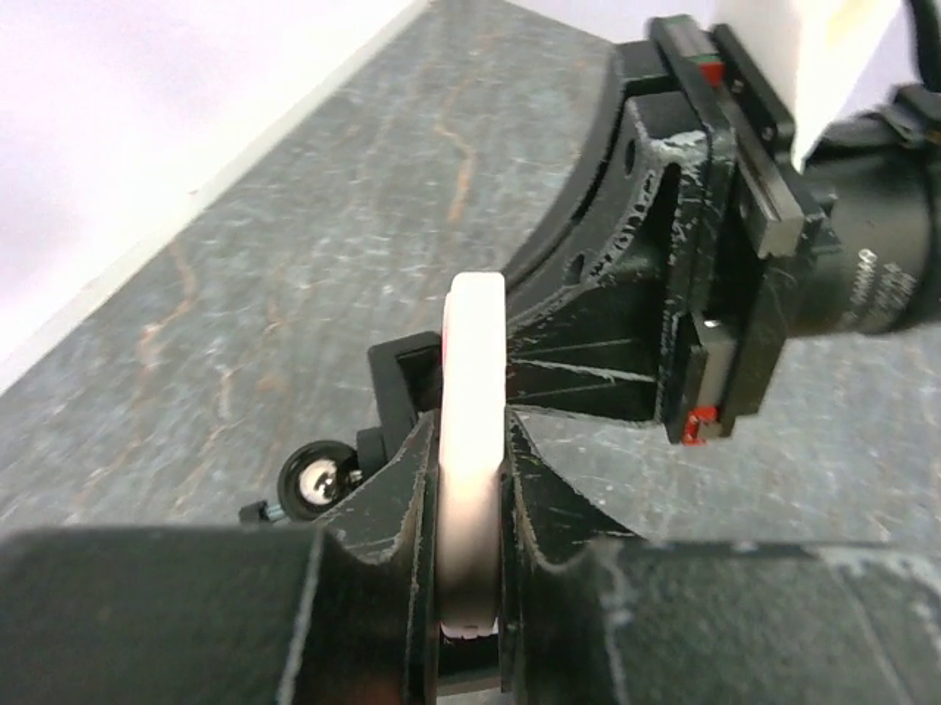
### Measured side to side, is the phone @ (x=475, y=353) larger than 2.3 cm?
no

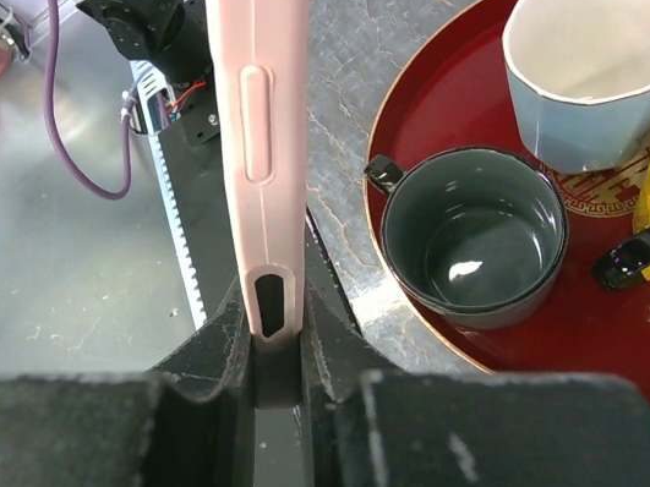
### Measured side to side, is the dark grey cup @ (x=473, y=237) larger than 4 cm?
yes

